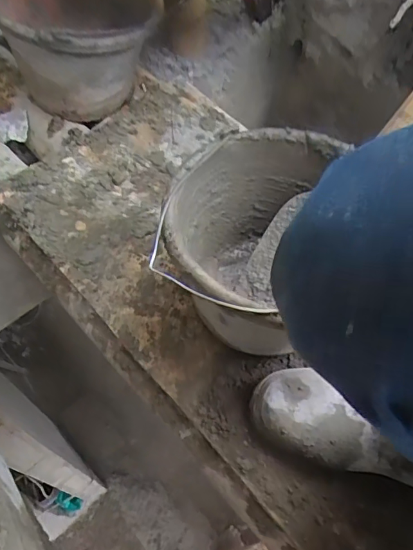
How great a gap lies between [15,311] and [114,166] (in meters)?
0.515

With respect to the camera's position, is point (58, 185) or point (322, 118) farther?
point (322, 118)

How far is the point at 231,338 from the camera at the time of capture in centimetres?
51.8

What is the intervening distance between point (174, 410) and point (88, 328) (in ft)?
0.515

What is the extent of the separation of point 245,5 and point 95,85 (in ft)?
1.426

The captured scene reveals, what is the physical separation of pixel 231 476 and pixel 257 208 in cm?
31.7

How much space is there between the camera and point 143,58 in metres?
0.935

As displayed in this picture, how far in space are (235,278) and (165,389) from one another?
16.1 cm

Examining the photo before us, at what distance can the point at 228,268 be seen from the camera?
1.947 ft

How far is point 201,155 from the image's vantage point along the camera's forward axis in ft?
1.641

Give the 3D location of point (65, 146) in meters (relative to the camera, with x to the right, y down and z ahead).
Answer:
(-0.211, -0.189, 0.708)

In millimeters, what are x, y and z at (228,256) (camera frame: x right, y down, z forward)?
(28, -22, 617)

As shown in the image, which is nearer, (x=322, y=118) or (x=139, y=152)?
(x=139, y=152)

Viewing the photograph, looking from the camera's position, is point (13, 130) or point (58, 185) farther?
point (13, 130)

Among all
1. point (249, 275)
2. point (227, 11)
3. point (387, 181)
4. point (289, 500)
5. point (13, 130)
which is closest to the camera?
point (387, 181)

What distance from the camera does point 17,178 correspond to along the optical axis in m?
0.655

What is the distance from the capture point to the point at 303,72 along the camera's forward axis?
3.563ft

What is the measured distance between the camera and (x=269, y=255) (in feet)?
1.843

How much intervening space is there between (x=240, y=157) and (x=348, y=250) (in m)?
0.404

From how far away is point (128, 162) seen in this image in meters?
0.699

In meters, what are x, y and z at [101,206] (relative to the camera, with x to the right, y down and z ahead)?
(-0.146, -0.094, 0.657)

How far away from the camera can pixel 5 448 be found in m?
1.604

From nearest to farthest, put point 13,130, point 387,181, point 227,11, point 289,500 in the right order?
point 387,181 → point 289,500 → point 13,130 → point 227,11
